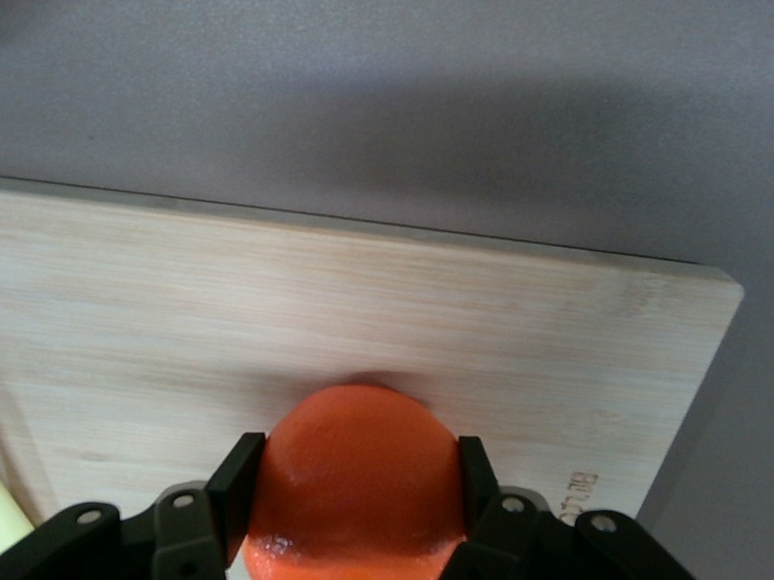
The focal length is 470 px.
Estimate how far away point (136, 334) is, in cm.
16.3
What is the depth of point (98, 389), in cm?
17.4
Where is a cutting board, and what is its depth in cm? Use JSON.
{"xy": [167, 325], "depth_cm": 16.1}
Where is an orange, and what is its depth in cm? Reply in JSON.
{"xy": [358, 502], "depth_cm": 12.5}
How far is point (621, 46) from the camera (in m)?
0.133
